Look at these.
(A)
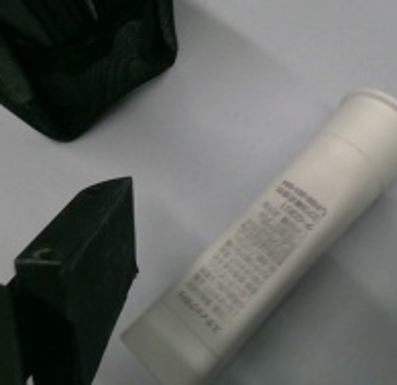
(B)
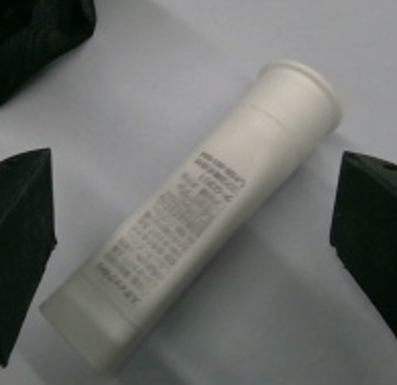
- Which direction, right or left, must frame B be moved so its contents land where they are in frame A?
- right
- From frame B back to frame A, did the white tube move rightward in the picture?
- yes
